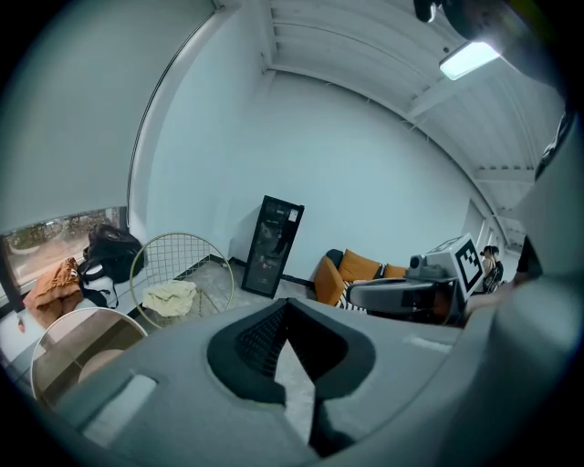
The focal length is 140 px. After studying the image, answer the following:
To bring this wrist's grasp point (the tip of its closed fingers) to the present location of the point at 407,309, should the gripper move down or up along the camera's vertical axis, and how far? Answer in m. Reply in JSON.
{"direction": "down", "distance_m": 0.034}

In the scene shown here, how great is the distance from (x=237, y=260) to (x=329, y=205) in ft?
4.652

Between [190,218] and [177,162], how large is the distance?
534 millimetres

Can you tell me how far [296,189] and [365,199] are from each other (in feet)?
2.943

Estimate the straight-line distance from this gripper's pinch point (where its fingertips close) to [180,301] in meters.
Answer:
0.760

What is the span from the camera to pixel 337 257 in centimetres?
171.5

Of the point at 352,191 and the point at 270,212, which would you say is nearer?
the point at 270,212

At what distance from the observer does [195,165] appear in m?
0.968

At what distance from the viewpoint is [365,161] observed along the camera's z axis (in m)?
1.507

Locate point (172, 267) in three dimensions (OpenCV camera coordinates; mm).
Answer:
(-1057, 333, 1026)

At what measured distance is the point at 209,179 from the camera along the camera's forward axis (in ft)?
4.067

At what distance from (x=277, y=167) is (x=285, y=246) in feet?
3.080

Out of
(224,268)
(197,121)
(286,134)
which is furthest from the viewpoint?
(224,268)

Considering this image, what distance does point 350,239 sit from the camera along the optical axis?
171.9 cm

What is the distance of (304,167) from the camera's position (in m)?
1.543

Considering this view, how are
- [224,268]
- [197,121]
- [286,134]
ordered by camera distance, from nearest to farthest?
[197,121], [286,134], [224,268]

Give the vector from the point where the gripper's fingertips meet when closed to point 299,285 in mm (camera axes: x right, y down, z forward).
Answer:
(150, 707, 1763)

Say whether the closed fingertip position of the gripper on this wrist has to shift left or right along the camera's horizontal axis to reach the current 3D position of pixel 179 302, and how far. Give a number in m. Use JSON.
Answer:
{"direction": "left", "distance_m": 0.549}

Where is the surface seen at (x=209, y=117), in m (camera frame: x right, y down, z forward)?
(-0.655, -0.949, 0.854)

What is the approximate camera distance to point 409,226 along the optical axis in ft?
5.493

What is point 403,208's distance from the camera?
162.1 cm

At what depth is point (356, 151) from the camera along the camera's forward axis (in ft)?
4.868

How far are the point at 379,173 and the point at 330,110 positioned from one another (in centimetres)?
101.8

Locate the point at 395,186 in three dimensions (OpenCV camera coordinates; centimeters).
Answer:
(146.0, -61.5, 156.1)

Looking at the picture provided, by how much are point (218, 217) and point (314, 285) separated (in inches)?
62.95

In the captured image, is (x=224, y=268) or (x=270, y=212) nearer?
(x=270, y=212)
